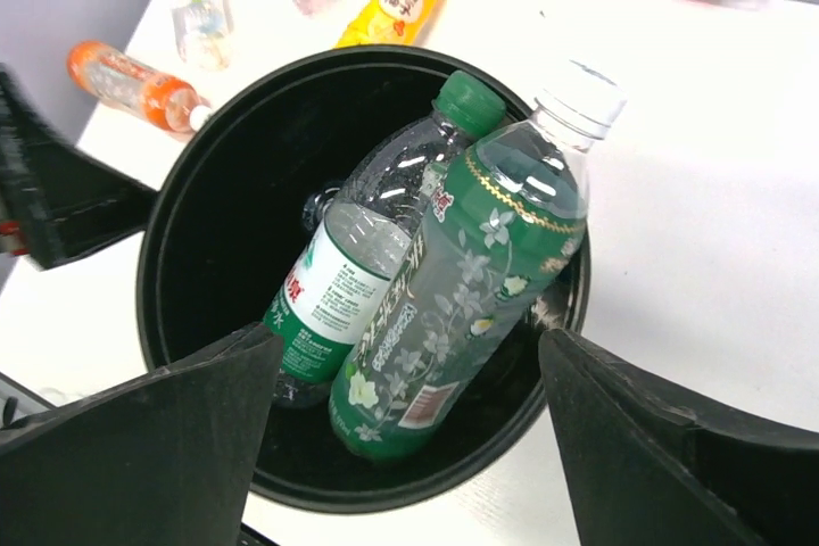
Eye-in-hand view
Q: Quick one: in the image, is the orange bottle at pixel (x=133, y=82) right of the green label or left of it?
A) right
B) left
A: B) left
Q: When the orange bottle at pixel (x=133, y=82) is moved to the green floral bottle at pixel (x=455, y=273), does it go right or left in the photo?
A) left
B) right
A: B) right
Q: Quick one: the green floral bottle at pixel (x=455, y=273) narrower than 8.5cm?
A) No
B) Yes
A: B) Yes
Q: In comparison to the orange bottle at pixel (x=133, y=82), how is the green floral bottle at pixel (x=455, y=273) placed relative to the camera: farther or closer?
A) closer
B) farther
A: A) closer
